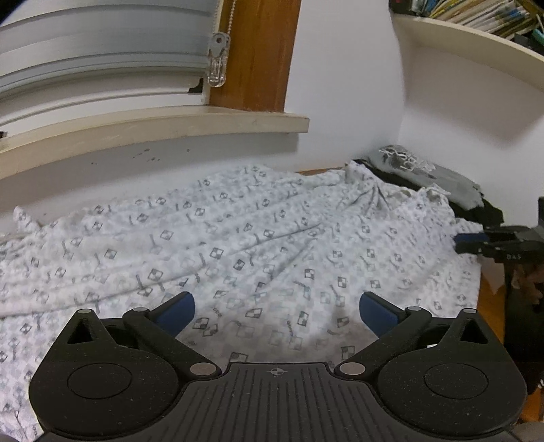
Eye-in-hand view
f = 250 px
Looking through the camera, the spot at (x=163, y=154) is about two hundred ninety-three millimetres away.
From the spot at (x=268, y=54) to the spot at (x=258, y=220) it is two hundred forty-five millimetres.
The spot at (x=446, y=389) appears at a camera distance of forty-four millimetres.
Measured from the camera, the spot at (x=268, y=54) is three hundred four millimetres away.
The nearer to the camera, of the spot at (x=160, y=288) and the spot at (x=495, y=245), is the spot at (x=160, y=288).
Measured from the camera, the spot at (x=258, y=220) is two hundred seventy-two millimetres away.
